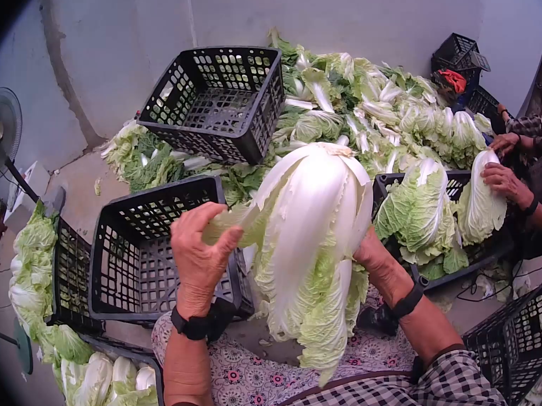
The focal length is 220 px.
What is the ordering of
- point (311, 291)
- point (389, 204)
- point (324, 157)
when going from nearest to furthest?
point (324, 157) < point (311, 291) < point (389, 204)

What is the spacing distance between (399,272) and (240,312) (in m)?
0.491

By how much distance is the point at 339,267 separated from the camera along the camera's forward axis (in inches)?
7.63

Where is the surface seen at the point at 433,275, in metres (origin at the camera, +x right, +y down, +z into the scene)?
(0.459, 0.209, 0.466)

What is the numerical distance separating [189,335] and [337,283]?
19.9 cm

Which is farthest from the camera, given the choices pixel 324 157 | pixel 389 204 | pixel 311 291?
pixel 389 204

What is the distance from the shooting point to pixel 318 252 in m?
0.200

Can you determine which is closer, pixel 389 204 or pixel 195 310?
pixel 195 310

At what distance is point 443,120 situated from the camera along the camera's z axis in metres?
0.822

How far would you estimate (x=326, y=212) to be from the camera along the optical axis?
0.592 ft

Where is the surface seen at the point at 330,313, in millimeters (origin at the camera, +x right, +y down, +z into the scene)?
(59, 115, 198)

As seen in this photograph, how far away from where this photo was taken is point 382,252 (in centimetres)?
23.9

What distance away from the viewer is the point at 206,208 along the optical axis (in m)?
0.260

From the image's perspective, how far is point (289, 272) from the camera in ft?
0.701

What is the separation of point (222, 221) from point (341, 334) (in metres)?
0.194

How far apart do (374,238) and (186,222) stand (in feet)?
0.773

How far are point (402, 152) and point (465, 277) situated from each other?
65.3 cm

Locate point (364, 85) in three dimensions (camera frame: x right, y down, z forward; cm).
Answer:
(54.8, -73.0, 109.9)

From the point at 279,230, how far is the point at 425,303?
9.58 inches

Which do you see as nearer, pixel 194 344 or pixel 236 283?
pixel 194 344

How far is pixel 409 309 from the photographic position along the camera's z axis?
236 mm

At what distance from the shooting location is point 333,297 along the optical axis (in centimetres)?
19.8

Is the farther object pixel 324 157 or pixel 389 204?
pixel 389 204
